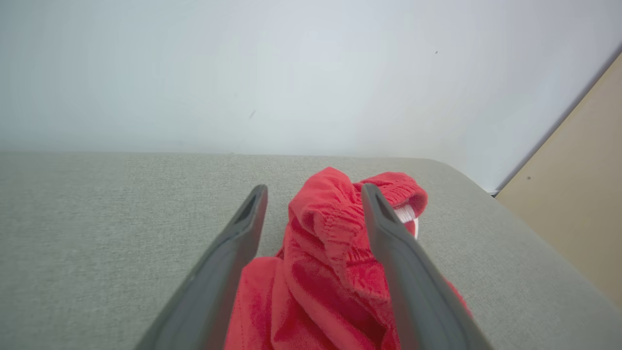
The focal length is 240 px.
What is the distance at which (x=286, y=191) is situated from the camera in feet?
0.970

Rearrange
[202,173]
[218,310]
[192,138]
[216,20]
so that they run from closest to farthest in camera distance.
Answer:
[218,310] < [202,173] < [216,20] < [192,138]

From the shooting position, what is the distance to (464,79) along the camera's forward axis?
599 mm

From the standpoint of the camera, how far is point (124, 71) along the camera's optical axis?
1.115 ft

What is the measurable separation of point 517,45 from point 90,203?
2.986 feet

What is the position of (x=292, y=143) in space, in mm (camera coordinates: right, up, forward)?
(-45, 95, 528)

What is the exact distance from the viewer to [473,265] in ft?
1.004

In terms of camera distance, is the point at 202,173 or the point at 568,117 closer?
the point at 202,173

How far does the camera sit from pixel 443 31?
49.6cm

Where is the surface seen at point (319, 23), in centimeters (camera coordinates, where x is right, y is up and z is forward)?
(1.1, 27.8, 39.9)

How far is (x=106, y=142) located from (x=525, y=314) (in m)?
0.655

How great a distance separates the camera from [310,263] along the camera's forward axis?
0.480ft

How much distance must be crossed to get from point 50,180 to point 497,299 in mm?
478

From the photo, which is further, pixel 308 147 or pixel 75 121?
pixel 308 147

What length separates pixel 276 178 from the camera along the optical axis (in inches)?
12.36

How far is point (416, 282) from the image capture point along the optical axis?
2.58 inches

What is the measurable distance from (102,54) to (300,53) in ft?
0.976

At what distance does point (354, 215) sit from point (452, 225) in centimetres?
31.3

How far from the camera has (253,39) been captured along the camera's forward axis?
378mm

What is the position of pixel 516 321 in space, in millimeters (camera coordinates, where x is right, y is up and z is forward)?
(231, -154, 257)

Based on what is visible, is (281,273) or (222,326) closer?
(222,326)

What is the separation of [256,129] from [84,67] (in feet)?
0.887

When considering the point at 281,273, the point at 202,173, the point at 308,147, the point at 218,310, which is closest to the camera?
the point at 218,310
